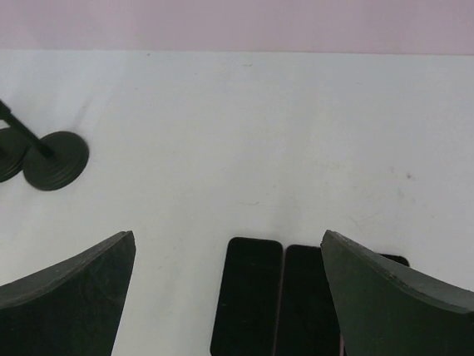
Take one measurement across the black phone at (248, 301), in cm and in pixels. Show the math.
Actual size: about 7.0 cm
Edges: (218, 296), (277, 306)
Apparent size = sqrt((277 - 218)^2 + (306 - 296)^2) = 60 px
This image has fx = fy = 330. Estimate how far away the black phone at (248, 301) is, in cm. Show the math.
Distance from the camera = focal length * actual size / apparent size = 330 * 7.0 / 60 = 38.5 cm
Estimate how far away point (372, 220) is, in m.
0.410
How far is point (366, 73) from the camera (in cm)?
52.4
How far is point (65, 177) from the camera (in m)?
0.510
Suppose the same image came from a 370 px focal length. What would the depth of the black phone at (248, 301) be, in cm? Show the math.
Distance from the camera = focal length * actual size / apparent size = 370 * 7.0 / 60 = 43.2 cm
